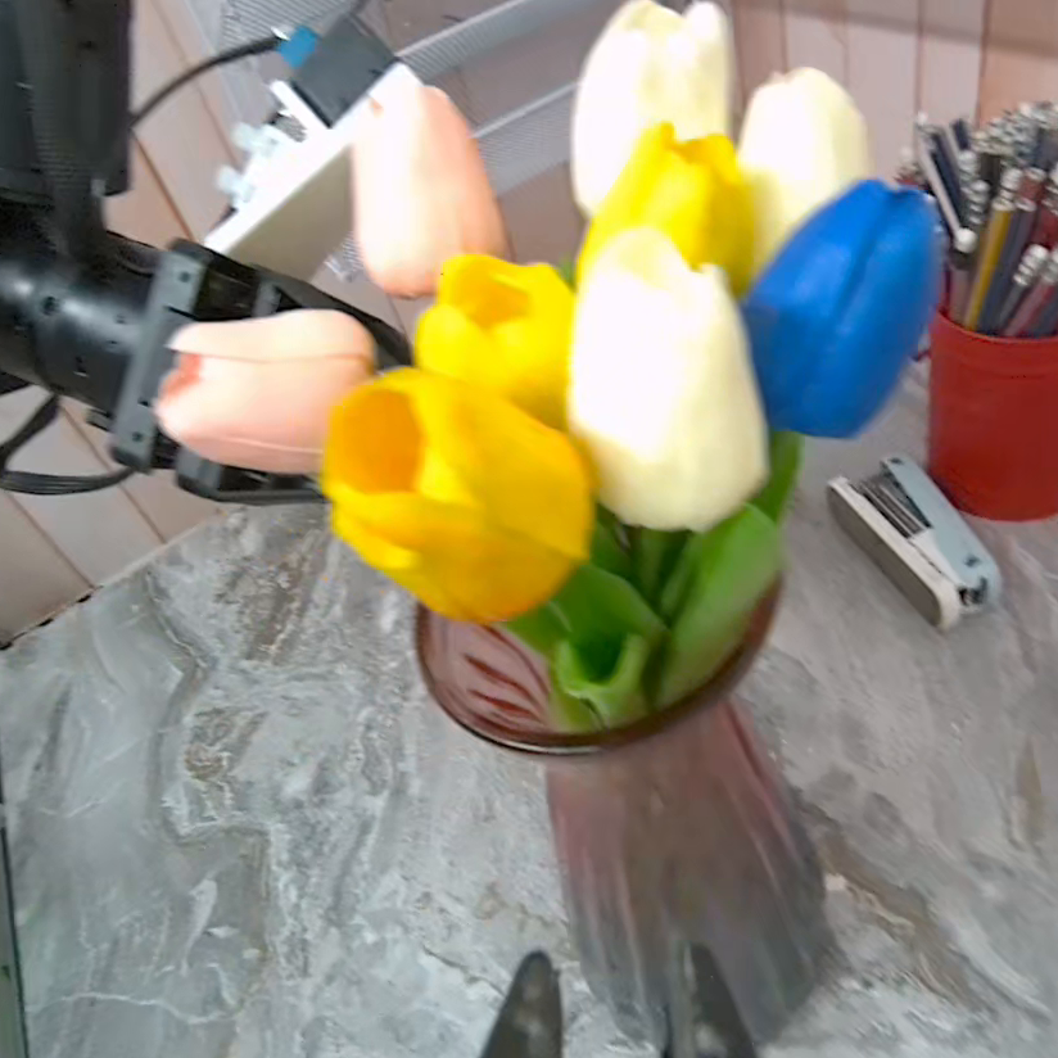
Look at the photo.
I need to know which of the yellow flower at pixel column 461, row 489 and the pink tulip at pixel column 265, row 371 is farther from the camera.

the pink tulip

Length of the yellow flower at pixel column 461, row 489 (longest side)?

4.2 cm

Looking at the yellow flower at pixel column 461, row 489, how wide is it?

2.9 cm

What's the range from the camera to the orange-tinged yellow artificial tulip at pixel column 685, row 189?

15.7 cm

